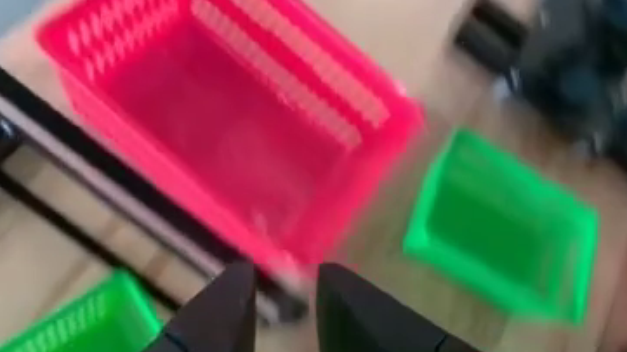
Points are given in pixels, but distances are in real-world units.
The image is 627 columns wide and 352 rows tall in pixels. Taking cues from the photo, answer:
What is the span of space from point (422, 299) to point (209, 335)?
431mm

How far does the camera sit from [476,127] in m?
0.58

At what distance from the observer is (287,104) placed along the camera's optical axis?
0.32 meters

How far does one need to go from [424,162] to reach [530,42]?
206mm

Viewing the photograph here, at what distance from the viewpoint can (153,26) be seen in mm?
296

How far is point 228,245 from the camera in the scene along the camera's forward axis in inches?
9.56

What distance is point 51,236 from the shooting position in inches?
14.97

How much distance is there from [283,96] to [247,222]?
108 millimetres

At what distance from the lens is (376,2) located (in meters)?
0.39

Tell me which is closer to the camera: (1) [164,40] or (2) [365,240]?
(1) [164,40]

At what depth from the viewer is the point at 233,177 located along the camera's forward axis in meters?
0.29

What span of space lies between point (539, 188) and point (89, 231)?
388 millimetres

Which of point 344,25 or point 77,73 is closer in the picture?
point 77,73

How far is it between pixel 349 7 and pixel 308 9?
0.321ft

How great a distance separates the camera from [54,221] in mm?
385

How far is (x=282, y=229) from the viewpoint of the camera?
29.2 centimetres

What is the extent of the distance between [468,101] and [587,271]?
0.20 meters

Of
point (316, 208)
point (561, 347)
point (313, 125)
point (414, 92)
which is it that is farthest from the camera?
point (561, 347)

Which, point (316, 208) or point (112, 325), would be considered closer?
point (316, 208)

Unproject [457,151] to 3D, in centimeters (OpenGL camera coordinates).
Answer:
(12.7, 2.2, -52.6)

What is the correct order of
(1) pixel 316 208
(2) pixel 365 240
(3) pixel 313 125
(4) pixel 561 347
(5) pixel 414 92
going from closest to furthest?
(1) pixel 316 208
(3) pixel 313 125
(5) pixel 414 92
(2) pixel 365 240
(4) pixel 561 347

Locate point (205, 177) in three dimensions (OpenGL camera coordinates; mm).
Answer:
(-56, -1, -288)

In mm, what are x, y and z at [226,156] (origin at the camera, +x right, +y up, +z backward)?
(-47, 10, -296)
